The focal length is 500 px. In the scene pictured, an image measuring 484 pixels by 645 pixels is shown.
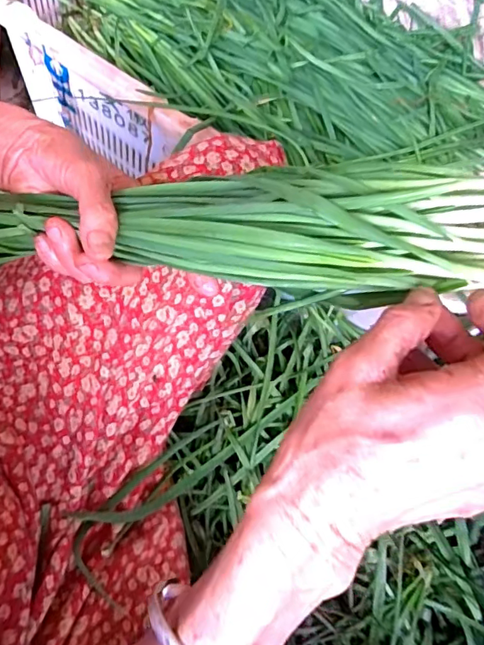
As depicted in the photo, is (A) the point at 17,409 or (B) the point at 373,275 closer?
(B) the point at 373,275

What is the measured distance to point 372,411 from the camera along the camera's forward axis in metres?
0.23

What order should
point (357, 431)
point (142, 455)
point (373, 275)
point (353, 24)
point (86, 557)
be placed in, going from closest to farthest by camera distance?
point (357, 431) → point (373, 275) → point (86, 557) → point (142, 455) → point (353, 24)

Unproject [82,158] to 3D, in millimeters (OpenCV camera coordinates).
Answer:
(-98, -101, 280)

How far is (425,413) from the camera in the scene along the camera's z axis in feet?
0.71

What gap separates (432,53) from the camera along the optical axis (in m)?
0.72

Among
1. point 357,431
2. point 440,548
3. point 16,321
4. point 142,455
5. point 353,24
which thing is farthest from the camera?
point 353,24

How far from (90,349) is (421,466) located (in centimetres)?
26.3

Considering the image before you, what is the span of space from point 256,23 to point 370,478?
0.61 metres

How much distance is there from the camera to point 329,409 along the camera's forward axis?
0.23 metres

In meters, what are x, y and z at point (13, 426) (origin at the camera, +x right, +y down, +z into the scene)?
(-0.192, 0.084, 0.406)

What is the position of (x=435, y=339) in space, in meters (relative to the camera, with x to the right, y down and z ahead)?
(0.095, 0.005, 0.273)

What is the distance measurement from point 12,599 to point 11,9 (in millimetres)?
582

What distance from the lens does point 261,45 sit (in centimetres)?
60.8

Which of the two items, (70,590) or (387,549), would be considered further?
(387,549)

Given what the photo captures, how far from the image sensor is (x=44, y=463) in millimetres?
424

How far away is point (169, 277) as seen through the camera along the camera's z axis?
38.5 cm

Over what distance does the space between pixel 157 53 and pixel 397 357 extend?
538mm

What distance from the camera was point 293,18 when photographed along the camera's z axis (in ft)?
2.12

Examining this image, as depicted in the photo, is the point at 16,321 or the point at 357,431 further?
the point at 16,321

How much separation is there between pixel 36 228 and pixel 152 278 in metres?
0.11

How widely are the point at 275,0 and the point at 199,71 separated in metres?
0.19

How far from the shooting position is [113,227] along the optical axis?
0.27 m
